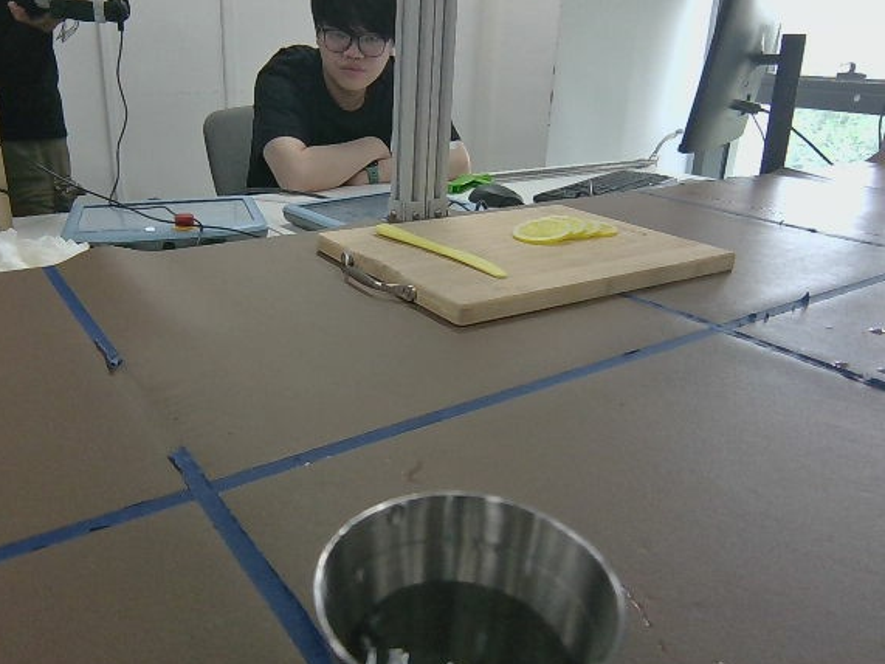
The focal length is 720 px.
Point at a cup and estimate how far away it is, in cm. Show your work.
Location: (445, 585)
Endpoints: (313, 587), (620, 587)
Size in the image = 620 - 313 = 307 px
True size ≈ 11.8 cm
Depth = focal length * true size / size in the image = 720 * 11.8 / 307 = 27.7 cm
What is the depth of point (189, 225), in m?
1.058
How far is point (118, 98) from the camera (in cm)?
238.1
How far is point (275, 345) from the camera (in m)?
0.495
